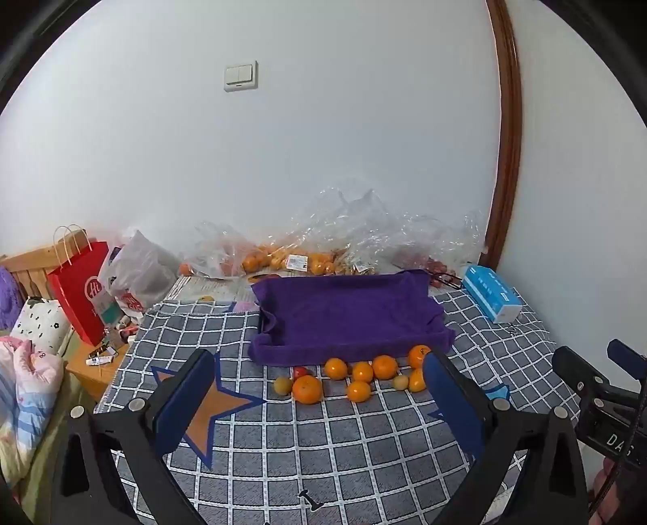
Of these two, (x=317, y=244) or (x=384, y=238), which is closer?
(x=384, y=238)

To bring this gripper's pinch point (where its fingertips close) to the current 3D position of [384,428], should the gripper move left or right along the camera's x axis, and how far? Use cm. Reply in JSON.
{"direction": "right", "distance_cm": 8.4}

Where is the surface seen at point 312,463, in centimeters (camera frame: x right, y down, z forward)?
(-0.8, 21.2, 23.2)

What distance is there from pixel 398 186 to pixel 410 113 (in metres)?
0.22

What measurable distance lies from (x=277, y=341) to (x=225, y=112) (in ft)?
1.90

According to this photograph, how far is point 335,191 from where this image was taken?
547 mm

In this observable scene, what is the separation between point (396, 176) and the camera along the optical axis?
0.62 meters

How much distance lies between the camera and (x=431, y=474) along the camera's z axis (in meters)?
0.21

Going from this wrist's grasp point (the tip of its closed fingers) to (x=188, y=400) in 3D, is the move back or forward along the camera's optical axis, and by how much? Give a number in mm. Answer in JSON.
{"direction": "back", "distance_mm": 54}

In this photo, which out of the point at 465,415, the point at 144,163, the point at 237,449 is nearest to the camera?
the point at 465,415

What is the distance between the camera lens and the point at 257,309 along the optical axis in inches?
19.41

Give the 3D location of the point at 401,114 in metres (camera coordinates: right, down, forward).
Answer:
(0.219, -0.447, 0.532)

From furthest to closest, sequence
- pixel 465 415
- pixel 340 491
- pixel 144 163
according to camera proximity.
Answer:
pixel 144 163
pixel 340 491
pixel 465 415

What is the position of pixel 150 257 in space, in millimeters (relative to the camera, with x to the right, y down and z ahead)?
(-466, -63, 565)

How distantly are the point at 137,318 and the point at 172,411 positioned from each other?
0.75m

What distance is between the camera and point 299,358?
1.194ft

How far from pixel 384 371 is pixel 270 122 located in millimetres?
613

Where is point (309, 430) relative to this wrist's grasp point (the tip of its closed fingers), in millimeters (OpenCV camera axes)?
(-12, 154, 141)

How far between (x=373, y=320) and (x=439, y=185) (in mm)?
463

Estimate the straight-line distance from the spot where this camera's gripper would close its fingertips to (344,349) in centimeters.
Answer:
25.1

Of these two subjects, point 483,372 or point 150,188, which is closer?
point 483,372

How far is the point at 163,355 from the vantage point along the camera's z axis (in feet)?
1.17

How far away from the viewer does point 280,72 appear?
0.47 meters

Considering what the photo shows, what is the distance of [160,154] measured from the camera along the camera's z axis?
1.755 feet

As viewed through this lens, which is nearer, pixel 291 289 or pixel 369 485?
pixel 369 485

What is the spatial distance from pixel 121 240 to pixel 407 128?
0.96 meters

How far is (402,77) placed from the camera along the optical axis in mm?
476
